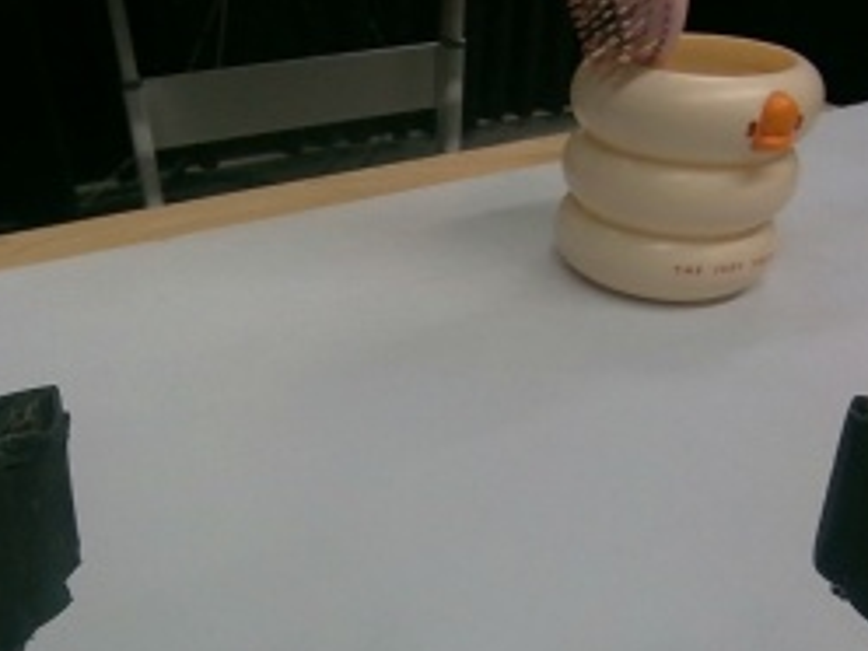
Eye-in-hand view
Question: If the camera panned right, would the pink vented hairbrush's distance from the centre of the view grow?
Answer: no

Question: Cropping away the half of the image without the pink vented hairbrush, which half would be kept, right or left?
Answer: right

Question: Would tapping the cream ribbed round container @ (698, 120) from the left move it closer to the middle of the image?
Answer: no

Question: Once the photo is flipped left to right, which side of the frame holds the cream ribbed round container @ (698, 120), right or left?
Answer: left

